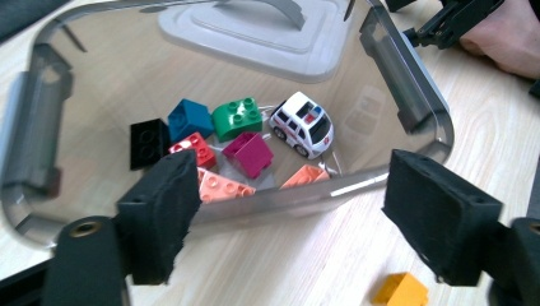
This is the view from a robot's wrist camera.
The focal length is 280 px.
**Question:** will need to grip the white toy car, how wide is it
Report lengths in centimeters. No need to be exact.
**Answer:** 7 cm

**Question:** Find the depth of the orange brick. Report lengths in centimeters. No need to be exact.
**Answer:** 21 cm

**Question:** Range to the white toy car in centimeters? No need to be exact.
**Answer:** 26 cm

